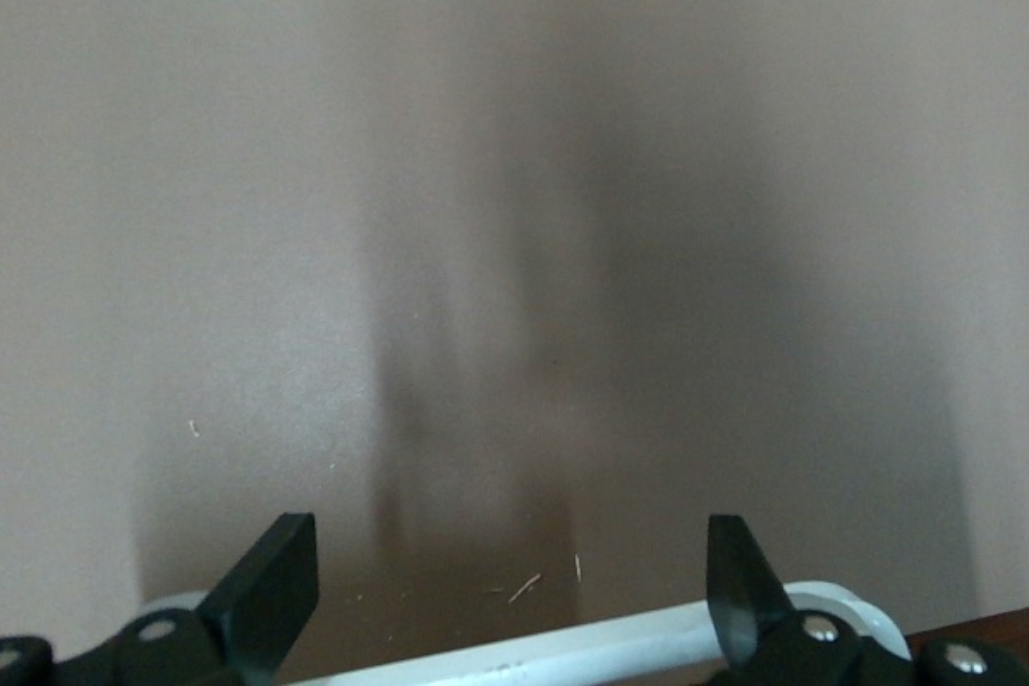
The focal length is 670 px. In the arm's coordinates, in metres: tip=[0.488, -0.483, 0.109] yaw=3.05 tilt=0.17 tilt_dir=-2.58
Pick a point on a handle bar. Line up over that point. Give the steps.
Handle bar: pixel (567, 650)
Spot straight below the gripper: (493, 431)
Gap right in the picture ≈ 0.010 m
Gap up in the picture ≈ -0.016 m
Picture right, in the arm's axes = (cos(yaw), sin(yaw)) = (cos(3.05), sin(3.05)) = (-0.996, 0.091)
Picture up, in the arm's axes = (-sin(yaw), cos(yaw)) = (-0.091, -0.996)
Move = gap right × picture right + gap up × picture up = 0.010 × (-0.996, 0.091) + (-0.016) × (-0.091, -0.996) = (-0.009, 0.017) m
New position = tip + move = (0.488, -0.483) + (-0.009, 0.017) = (0.479, -0.466) m
Length of the move = √((-0.009)² + 0.017²) = 0.019 m
Lined up before the move (within 0.02 m)? 0.019 < 0.02, so yes
